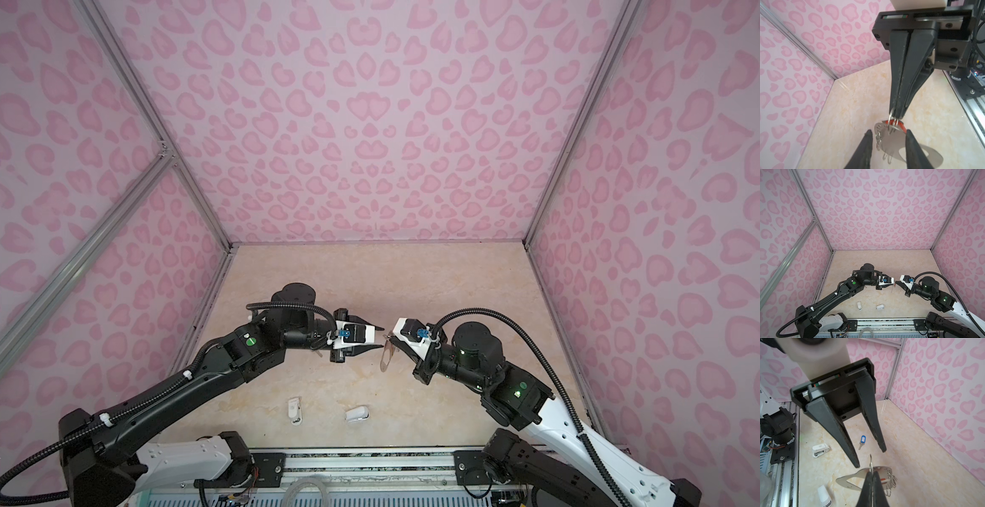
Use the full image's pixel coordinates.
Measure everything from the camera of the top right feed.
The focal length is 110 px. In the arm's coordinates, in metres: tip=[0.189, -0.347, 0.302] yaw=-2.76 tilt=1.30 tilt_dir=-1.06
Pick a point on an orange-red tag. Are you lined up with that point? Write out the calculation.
Orange-red tag: pixel (902, 127)
Spot straight below the gripper: (897, 144)
Error right in the image ≈ 0.011 m
Error up in the image ≈ 0.009 m
Image right, in the arm's axes = (cos(yaw), sin(yaw)) = (cos(-2.76), sin(-2.76)) = (-0.928, -0.372)
Image up, in the arm's axes = (-sin(yaw), cos(yaw)) = (0.372, -0.928)
Move = error right × image right + error up × image up = 0.011 × (-0.928, -0.372) + 0.009 × (0.372, -0.928) = (-0.007, -0.012) m
Goal = tip + move = (0.189, -0.347) + (-0.007, -0.012) = (0.182, -0.359) m
Length of the move = √((-0.007)² + (-0.012)²) = 0.014 m
Lined up (within 0.02 m)? 0.014 < 0.02, so yes
